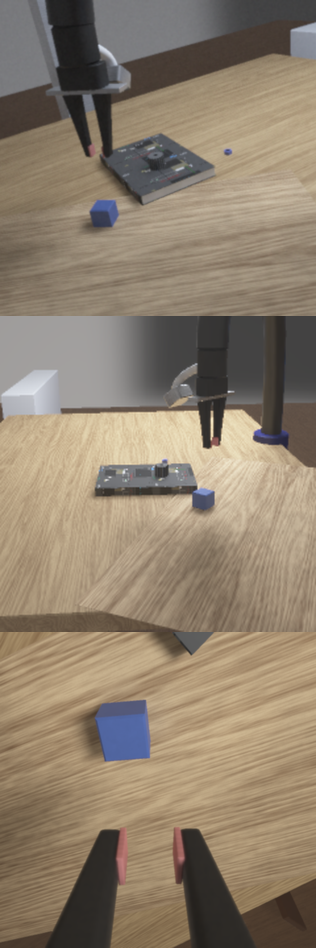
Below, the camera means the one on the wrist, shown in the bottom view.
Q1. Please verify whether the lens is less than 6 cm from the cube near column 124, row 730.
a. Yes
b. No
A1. b. No

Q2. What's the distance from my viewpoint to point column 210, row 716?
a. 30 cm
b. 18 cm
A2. b. 18 cm

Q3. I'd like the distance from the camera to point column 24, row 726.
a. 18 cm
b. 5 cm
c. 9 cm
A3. a. 18 cm

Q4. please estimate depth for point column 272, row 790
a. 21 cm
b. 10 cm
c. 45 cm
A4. a. 21 cm

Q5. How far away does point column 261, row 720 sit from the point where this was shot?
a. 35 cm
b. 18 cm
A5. b. 18 cm

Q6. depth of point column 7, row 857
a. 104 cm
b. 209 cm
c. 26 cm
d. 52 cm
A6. c. 26 cm

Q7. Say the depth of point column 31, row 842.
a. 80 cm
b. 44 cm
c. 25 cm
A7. c. 25 cm

